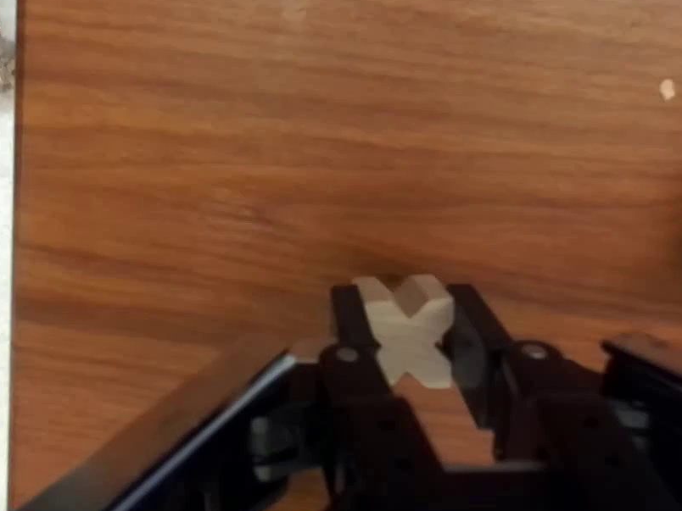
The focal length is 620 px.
The estimated depth of the star block at pixel (413, 338) from the camera is 0.16 m.
Between the star block at pixel (413, 338) and the spot at pixel (117, 471), the distance is 0.09 m.
The depth of the spot at pixel (93, 43) exceeds that of the spot at pixel (117, 471) by 0.09 m.
The distance from the camera to the spot at pixel (628, 116) is 0.19 m.
The distance from the camera to the spot at pixel (446, 3) is 0.18 m.
The straight-line distance between the spot at pixel (125, 301) and the spot at pixel (485, 226) is 0.11 m.
The spot at pixel (221, 236) and the spot at pixel (93, 43) are 0.07 m apart.
The z-distance from the camera to the spot at pixel (221, 236) is 0.19 m.
